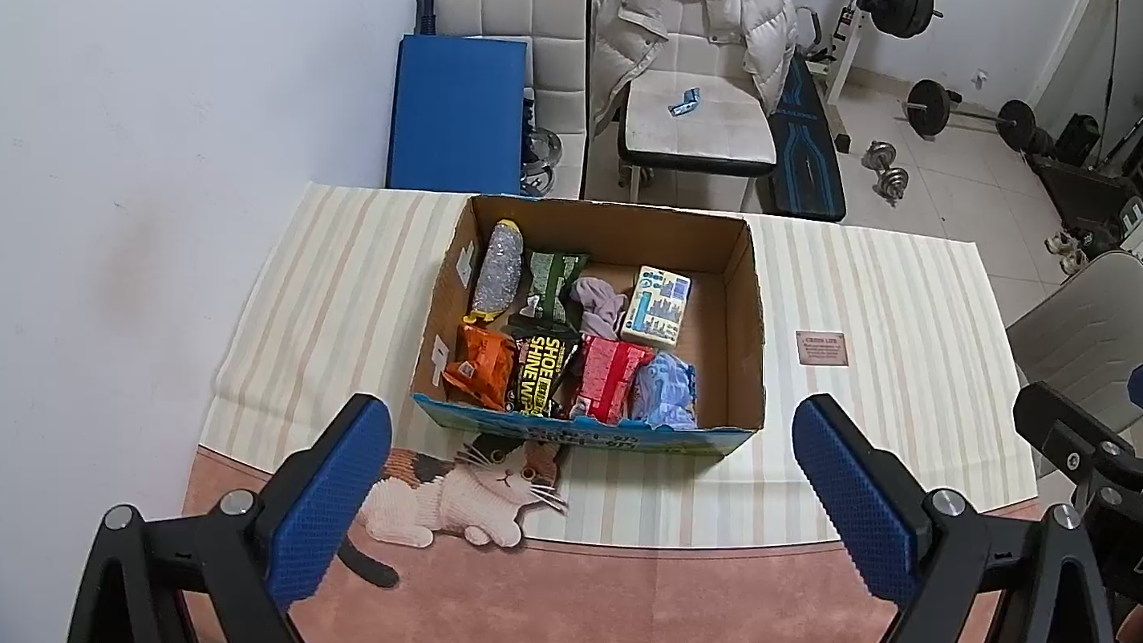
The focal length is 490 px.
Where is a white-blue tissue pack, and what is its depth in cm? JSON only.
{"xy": [654, 305], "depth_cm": 55.0}
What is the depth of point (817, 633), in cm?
37.0
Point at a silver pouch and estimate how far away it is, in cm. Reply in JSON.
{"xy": [498, 269], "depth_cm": 57.2}
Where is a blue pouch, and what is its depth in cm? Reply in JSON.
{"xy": [668, 391], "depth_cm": 49.3}
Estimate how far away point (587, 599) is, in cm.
40.6
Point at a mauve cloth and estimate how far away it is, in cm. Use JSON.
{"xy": [598, 303], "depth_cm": 55.7}
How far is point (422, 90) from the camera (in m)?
0.99
